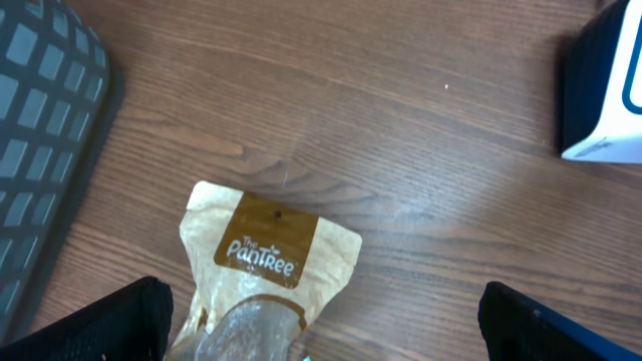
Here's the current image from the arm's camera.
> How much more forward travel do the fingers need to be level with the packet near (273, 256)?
about 130 millimetres
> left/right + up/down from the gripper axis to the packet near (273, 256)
37 millimetres to the left / 91 millimetres down
